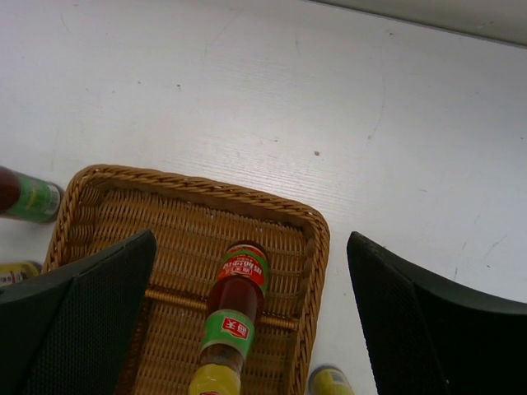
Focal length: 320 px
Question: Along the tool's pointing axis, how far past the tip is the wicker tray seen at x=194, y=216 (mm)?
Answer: I'd say 158mm.

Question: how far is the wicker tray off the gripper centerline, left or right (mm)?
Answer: Looks like 81mm to the left.

